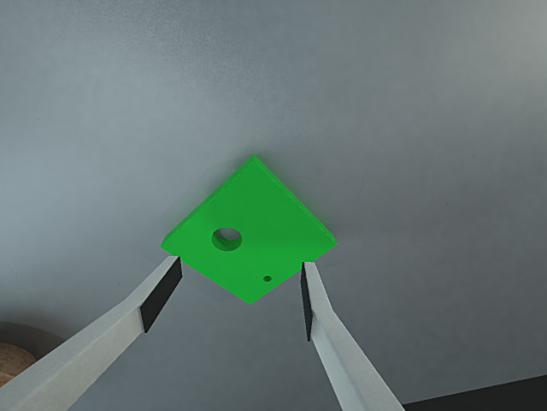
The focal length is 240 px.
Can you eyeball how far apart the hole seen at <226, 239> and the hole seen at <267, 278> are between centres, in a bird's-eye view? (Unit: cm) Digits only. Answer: 4
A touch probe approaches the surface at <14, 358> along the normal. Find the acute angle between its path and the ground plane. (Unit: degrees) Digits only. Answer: 46
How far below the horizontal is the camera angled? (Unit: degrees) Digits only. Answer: 60
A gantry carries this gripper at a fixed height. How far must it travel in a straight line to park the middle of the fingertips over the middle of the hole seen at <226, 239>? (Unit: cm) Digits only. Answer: 2
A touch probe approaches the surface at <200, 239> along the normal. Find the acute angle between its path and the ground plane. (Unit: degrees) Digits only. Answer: 90
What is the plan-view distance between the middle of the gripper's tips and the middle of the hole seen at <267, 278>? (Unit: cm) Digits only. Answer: 5
